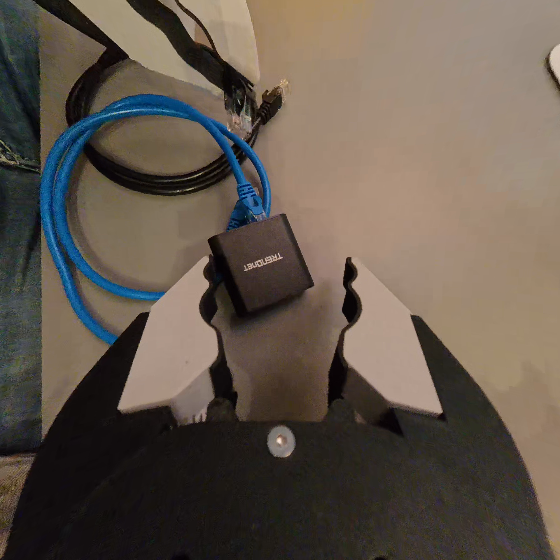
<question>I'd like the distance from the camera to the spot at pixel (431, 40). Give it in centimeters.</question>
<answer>23cm</answer>
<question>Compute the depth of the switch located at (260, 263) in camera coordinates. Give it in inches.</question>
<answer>6in</answer>
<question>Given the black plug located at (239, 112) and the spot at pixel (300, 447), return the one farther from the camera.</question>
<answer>The black plug located at (239, 112)</answer>
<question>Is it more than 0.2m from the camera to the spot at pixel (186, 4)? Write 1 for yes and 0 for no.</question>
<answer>0</answer>
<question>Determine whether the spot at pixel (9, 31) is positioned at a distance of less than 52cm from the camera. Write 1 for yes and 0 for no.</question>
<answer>1</answer>
